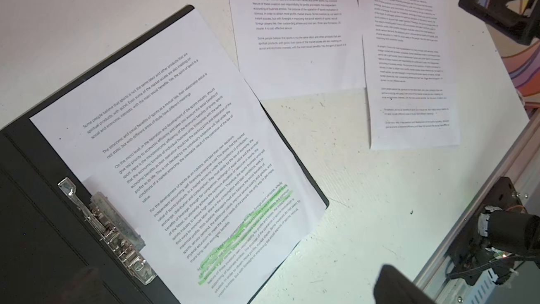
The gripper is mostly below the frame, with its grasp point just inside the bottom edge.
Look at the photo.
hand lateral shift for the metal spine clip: left 12 centimeters
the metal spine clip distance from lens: 29 centimeters
